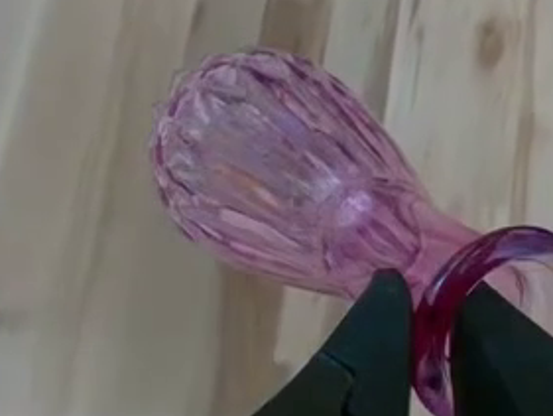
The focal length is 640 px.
Need depth of pixel <414, 164> from the camera.

The camera is separated from pixel <414, 164> by 399 millimeters.

Estimate the camera's range to pixel <142, 271>.

From the lens, pixel <142, 271> is about 390 millimeters away.

Roughly how far is pixel <414, 164> from pixel <142, 271> in the actual scene?

The Euclidean distance from pixel <414, 164> to pixel <142, 271> measures 177 millimeters.

Seen from the camera, which is farther off, pixel <520, 389> or pixel <79, 292>?

Between pixel <520, 389> and pixel <79, 292>, the one lying at greater depth is pixel <79, 292>.

What's the z-distance of pixel <485, 77> from the camera?

Along the camera's viewing axis, pixel <485, 77> is 410 millimeters out.

